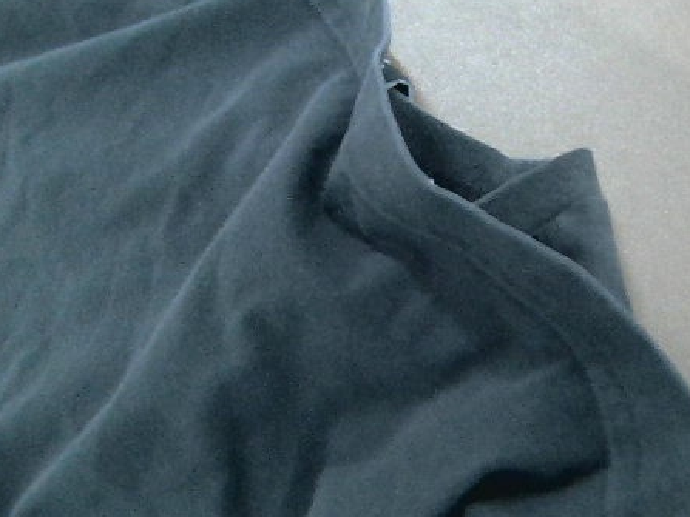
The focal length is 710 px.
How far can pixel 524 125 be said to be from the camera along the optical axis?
0.214 meters

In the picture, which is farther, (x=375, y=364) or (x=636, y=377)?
(x=375, y=364)

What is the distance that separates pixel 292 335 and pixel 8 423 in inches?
3.98

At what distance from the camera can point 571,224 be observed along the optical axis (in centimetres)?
18.0

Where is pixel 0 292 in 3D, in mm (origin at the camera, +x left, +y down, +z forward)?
(117, 12, 250)

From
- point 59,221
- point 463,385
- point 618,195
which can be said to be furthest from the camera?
point 59,221

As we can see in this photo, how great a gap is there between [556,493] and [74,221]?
0.174 metres

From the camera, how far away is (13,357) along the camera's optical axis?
240 millimetres

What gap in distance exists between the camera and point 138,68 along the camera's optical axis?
0.784 ft

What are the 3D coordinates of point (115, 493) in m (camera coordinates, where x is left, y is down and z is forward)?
(0.064, 0.065, 0.198)

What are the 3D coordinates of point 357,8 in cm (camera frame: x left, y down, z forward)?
(-0.4, -7.2, 21.0)

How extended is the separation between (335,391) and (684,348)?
0.090 meters

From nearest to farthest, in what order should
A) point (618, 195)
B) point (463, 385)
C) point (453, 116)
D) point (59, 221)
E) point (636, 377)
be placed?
point (636, 377), point (463, 385), point (618, 195), point (453, 116), point (59, 221)

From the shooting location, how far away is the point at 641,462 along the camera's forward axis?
141 millimetres

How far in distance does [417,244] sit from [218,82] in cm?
9.0

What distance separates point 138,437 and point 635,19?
0.614ft

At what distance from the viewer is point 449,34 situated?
234mm

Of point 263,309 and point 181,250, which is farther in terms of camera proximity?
point 181,250

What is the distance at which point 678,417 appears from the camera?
0.141 meters

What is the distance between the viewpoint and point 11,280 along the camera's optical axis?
0.817 feet

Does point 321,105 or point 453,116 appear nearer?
point 321,105

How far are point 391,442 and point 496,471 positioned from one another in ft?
0.101

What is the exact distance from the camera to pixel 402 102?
22.0 cm
